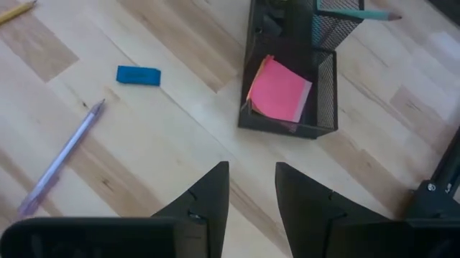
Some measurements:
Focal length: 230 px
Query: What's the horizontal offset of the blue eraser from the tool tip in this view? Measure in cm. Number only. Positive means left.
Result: 13.1
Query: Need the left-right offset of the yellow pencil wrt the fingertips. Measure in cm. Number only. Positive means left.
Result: 27.1
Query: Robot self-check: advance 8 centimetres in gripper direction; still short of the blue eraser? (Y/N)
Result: Y.
